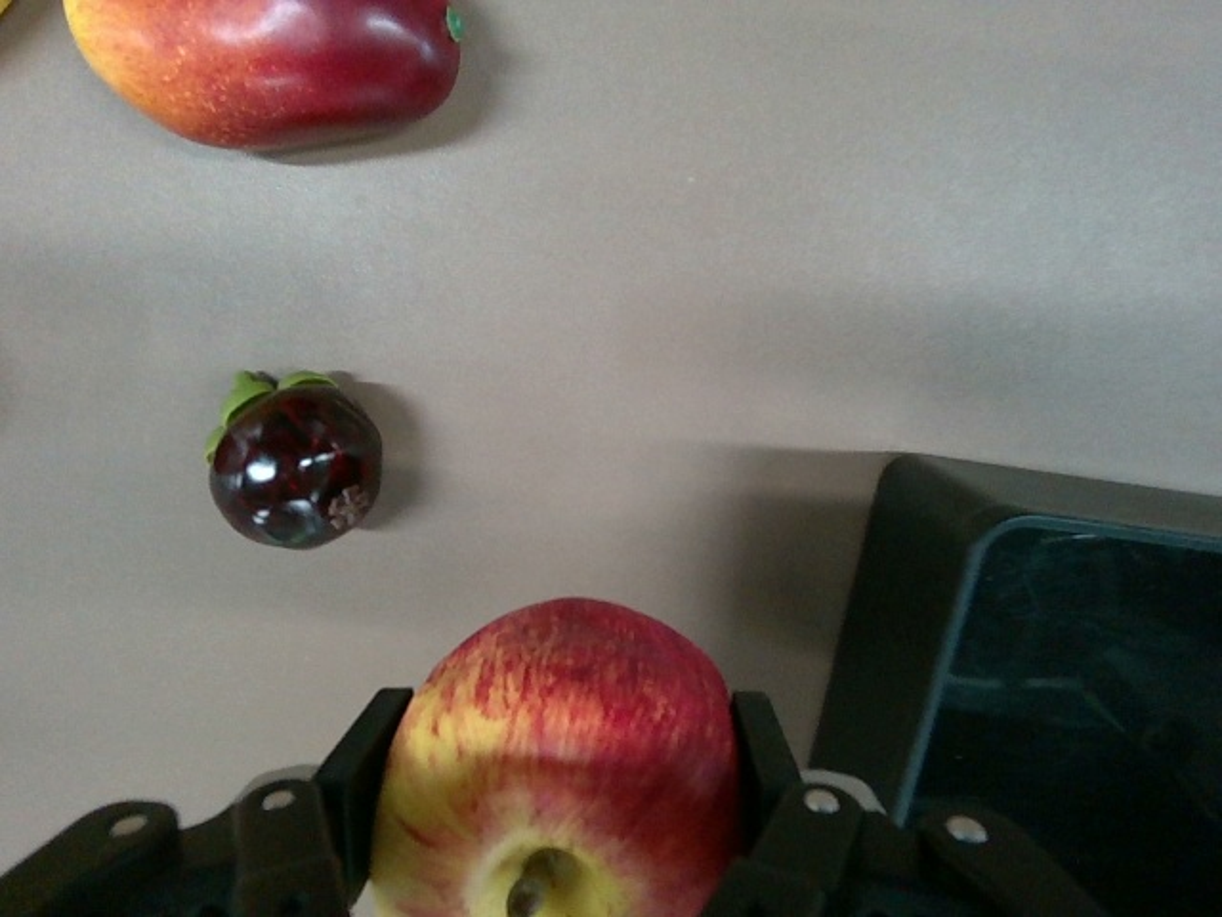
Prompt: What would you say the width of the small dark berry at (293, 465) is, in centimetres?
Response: approximately 5.8 cm

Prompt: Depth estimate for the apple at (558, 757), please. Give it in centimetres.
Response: approximately 11.5 cm

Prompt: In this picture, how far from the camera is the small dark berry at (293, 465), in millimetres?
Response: approximately 251 mm

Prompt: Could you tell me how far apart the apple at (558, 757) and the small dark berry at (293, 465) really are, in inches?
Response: approximately 6.9 in

